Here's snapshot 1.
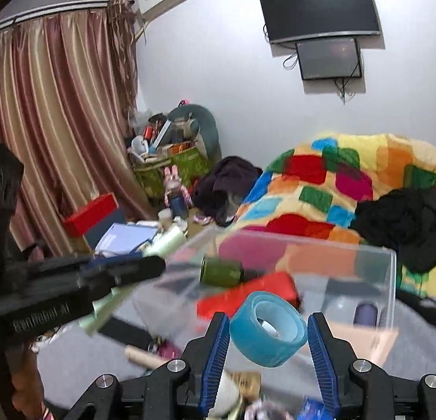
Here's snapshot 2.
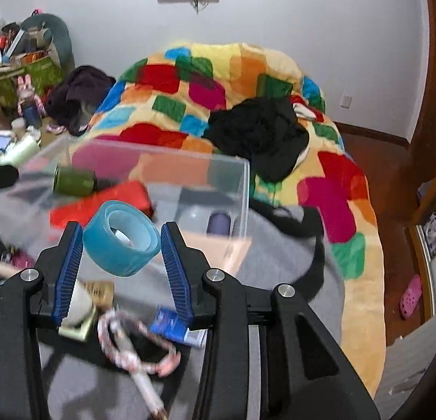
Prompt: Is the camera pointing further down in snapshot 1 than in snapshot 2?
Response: no

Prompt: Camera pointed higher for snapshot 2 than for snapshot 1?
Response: no

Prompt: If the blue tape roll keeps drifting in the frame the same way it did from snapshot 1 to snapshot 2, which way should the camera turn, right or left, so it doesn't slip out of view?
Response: left

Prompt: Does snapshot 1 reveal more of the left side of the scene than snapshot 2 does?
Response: yes

